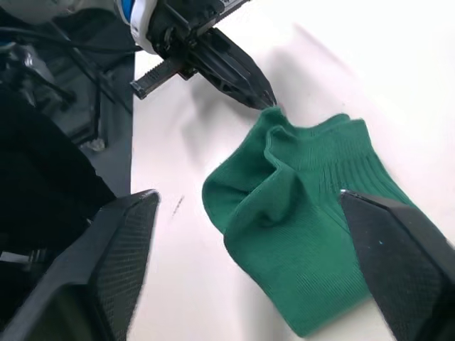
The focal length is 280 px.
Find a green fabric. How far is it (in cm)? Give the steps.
Pixel: (306, 234)
Edge pixels: (232, 256), (381, 162)
Size in the image = √((381 - 232)² + (256 - 162)²) = 176 px
True size ≈ 10.5 cm
Distance = focal length · true size / size in the image = 280 · 10.5 / 176 = 16.7 cm
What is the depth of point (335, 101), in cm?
22.6
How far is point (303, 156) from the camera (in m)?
0.184
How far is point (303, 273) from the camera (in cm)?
14.2
